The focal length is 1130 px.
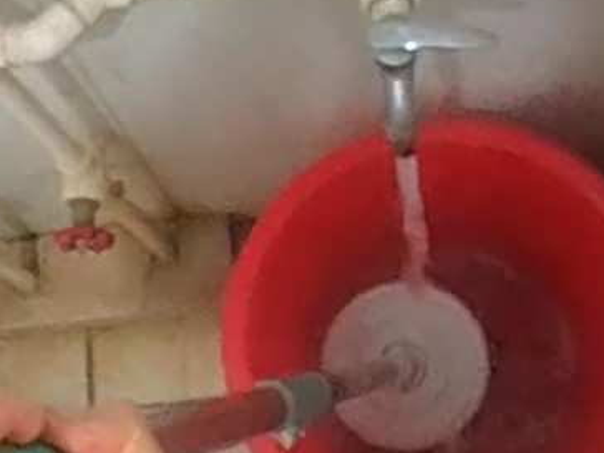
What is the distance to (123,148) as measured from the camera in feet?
3.40

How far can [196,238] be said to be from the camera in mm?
1245

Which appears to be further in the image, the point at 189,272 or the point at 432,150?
the point at 189,272

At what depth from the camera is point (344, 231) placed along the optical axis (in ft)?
3.29

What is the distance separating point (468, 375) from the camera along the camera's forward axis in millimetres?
1030

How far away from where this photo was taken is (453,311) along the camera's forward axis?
1.03 metres

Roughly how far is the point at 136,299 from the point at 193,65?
389 millimetres

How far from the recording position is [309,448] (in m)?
1.08

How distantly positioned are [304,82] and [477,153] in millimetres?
174

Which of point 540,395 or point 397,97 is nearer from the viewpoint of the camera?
point 397,97

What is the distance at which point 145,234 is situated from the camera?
1.24 metres

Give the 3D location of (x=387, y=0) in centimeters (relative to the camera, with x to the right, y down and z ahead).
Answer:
(5.4, -14.2, 71.6)

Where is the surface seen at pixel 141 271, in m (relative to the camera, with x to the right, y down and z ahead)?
(-0.174, 0.049, 1.249)

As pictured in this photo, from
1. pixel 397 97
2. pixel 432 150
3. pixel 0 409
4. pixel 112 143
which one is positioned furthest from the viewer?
pixel 112 143

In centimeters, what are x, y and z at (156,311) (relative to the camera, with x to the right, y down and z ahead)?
(-15.9, 9.3, 125.5)

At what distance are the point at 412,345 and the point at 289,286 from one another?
0.459ft

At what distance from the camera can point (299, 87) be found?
980 millimetres

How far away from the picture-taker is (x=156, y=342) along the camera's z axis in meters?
1.26

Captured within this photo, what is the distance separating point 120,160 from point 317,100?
18.8 cm

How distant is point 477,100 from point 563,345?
27.5 cm

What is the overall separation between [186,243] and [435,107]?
36.3 centimetres

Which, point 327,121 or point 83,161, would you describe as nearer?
point 83,161

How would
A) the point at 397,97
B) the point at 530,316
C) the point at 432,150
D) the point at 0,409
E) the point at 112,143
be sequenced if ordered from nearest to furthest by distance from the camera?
the point at 0,409
the point at 397,97
the point at 432,150
the point at 112,143
the point at 530,316
